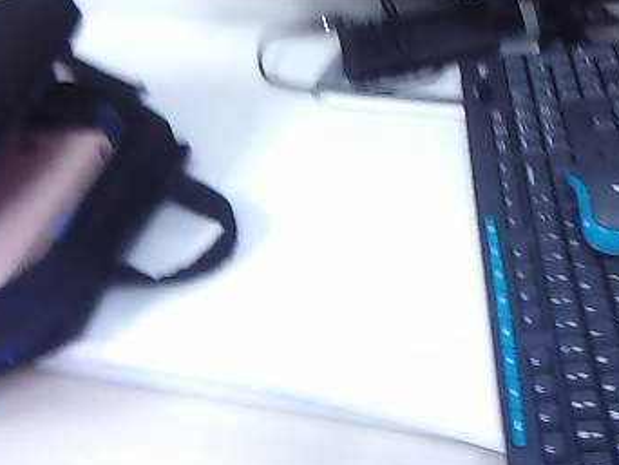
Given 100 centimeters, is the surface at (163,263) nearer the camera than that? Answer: yep
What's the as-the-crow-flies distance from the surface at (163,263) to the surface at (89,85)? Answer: 19.7 centimeters
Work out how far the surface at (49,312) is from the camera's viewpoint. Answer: 55.7 centimeters
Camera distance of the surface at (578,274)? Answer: 49.9 centimeters
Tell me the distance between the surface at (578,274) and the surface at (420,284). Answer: 10.9 centimeters
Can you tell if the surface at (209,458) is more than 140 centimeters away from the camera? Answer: nope
